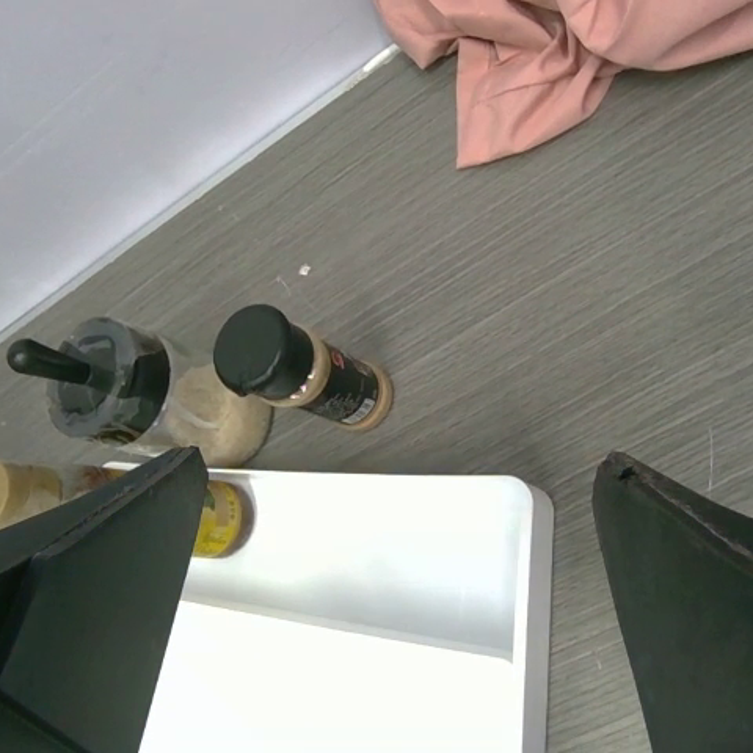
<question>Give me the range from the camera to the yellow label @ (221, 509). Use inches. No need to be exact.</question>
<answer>15 inches</answer>
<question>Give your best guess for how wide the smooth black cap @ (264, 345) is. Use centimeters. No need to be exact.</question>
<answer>4 centimeters</answer>
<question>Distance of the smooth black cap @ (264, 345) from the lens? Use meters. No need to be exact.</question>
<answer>0.29 meters</answer>
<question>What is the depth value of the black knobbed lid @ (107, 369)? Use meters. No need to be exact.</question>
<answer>0.32 meters</answer>
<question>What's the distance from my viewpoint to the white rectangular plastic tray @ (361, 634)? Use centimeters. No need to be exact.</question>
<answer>33 centimeters</answer>
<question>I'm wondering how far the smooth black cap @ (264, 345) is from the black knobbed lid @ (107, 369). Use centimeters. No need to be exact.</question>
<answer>9 centimeters</answer>
